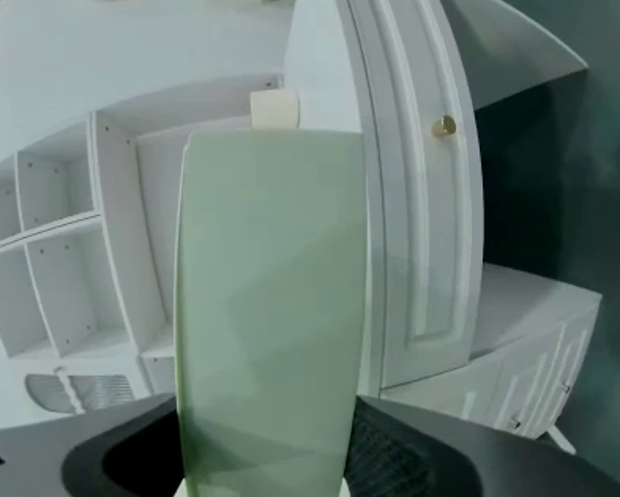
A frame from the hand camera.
- How far into the scene is the green box at pixel <268, 311>, counting from the camera in centimeters?
- 6.6 cm.
- Between the green box at pixel <268, 311> and pixel <193, 109>, what's the distance in centimeters?
- 79.0 cm.
- what is distance of pixel <193, 109> to the camera
Use centimeters.
- 62.8 cm.
- I'm trying to tell which is farther from the camera, pixel <371, 242> or pixel <109, 388>.
- Pixel <109, 388>.
- How far off is pixel <313, 336> from whoever took this picture in centimeters?
- 6.8 cm.
- Which is farther away in this picture, pixel <122, 123> or pixel <253, 442>?
- Pixel <122, 123>.
- Give the depth of pixel <433, 156> relative to the camera. Use centimeters.
- 24.9 cm.
